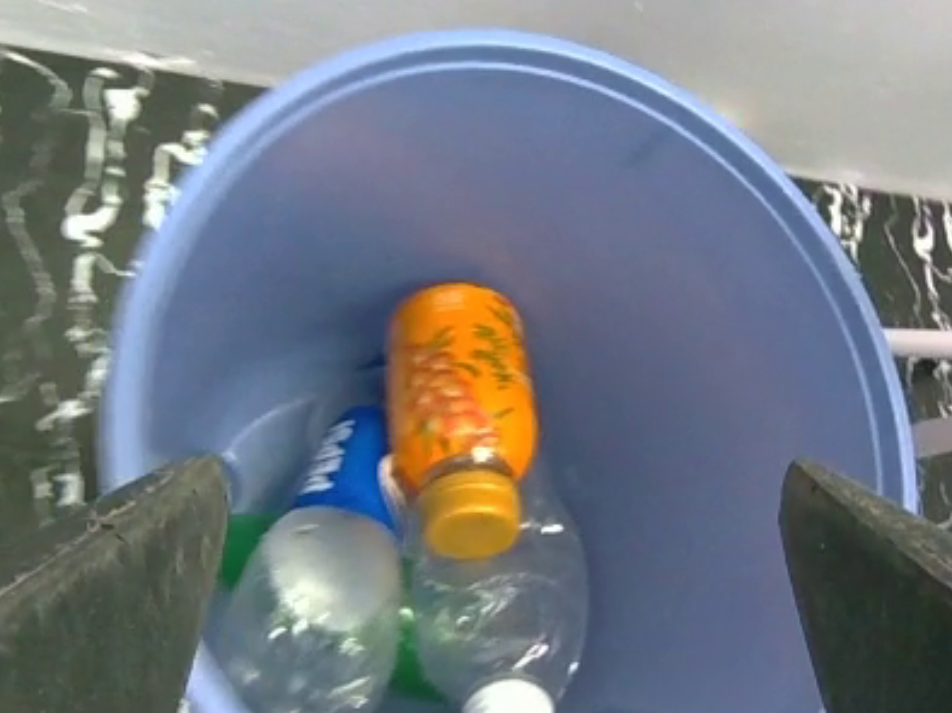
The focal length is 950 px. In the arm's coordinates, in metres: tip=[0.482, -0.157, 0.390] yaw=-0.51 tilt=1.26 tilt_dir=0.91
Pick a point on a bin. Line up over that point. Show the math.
Bin: pixel (726, 383)
Going straight down, the gripper lands at: (264, 604)
Gap right in the image ~ 0.161 m
Gap up in the image ~ 0.089 m
Image right, in the arm's axes = (cos(yaw), sin(yaw)) = (cos(-0.51), sin(-0.51)) = (0.873, -0.488)
Image up, in the arm's axes = (-sin(yaw), cos(yaw)) = (0.488, 0.873)
Move = gap right * image right + gap up * image up = 0.161 * (0.873, -0.488) + 0.089 * (0.488, 0.873) = (0.184, -0.001) m
Goal = tip + move = (0.482, -0.157) + (0.184, -0.001) = (0.666, -0.158) m
Distance to move = sqrt(0.184**2 + (-0.001)**2) = 0.184 m
Lined up before moving (within 0.02 m)? 0.184 >= 0.02, so no
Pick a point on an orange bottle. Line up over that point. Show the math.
Orange bottle: pixel (465, 397)
Going straight down, the gripper lands at: (264, 604)
Gap right in the image ~ 0.078 m
Gap up in the image ~ 0.090 m
Image right, in the arm's axes = (cos(yaw), sin(yaw)) = (cos(-0.51), sin(-0.51)) = (0.873, -0.488)
Image up, in the arm's axes = (-sin(yaw), cos(yaw)) = (0.488, 0.873)
Move = gap right * image right + gap up * image up = 0.078 * (0.873, -0.488) + 0.090 * (0.488, 0.873) = (0.112, 0.041) m
Goal = tip + move = (0.482, -0.157) + (0.112, 0.041) = (0.594, -0.116) m
Distance to move = sqrt(0.112**2 + 0.041**2) = 0.119 m
Lined up before moving (within 0.02 m)? 0.119 >= 0.02, so no
